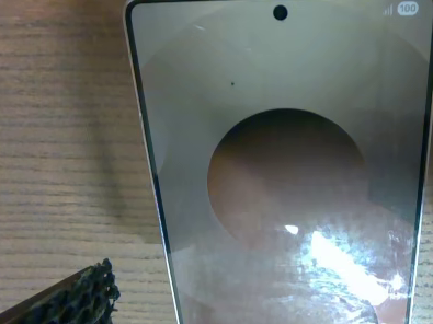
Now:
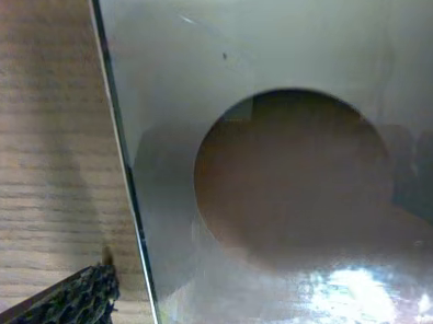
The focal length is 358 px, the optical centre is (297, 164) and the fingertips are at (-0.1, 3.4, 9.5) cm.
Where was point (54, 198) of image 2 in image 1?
[91, 196]
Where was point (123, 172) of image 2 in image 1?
[150, 176]
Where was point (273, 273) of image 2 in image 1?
[272, 258]
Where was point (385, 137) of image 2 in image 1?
[362, 148]
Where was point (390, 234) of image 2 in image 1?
[368, 226]
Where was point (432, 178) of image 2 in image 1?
[400, 182]
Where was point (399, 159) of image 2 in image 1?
[373, 166]
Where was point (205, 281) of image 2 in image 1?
[215, 264]
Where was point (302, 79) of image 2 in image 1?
[296, 102]
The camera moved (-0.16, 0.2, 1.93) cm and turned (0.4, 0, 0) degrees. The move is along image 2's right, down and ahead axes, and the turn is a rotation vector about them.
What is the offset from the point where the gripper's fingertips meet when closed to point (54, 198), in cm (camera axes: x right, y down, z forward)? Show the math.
Same point in image 1: (91, 196)
Lens distortion: small
Without the rotation = (91, 196) rotated by (-0.4, 0, 0) degrees = (91, 199)
Shift in x = 91 - 54 = 37 px
Pixels from centre = 91 - 297 = -206 px
Depth = (focal length · move right - pixels from centre · move ahead) / shift = (358 · (-0.16) - (-206) · 1.93) / 37 = (-57.28 - (-397.58)) / 37 = 340.3 / 37 = 9.2 cm
Right of the camera = (x - centre x) · depth / focal length = (54 - 297) · 9.2 / 358 = -6.2 cm
Down from the camera = (y - centre y) · depth / focal length = (198 - 164) · 9.2 / 358 = 0.9 cm
From the fingertips = (right, down, depth) - fingertips = (-6.2, 0.9, 9.2) - (-0.1, 3.4, 9.5) = (-6.1, -2.5, -0.3) cm
Is that point where the fingertips would close? no
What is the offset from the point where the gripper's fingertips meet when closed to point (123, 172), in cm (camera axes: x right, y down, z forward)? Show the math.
Same point in image 1: (150, 176)
Lens distortion: small
Without the rotation = (150, 176) rotated by (-0.4, 0, 0) degrees = (150, 179)
Shift in x = 150 - 123 = 27 px
Pixels from centre = 150 - 297 = -147 px
Depth = (focal length · move right - pixels from centre · move ahead) / shift = (358 · (-0.16) - (-147) · 1.93) / 27 = (-57.28 - (-283.71)) / 27 = 226.43 / 27 = 8.4 cm
Right of the camera = (x - centre x) · depth / focal length = (123 - 297) · 8.4 / 358 = -4.1 cm
Down from the camera = (y - centre y) · depth / focal length = (172 - 164) · 8.4 / 358 = 0.2 cm
From the fingertips = (right, down, depth) - fingertips = (-4.1, 0.2, 8.4) - (-0.1, 3.4, 9.5) = (-4.0, -3.2, -1.1) cm
Is that point where the fingertips would close? no
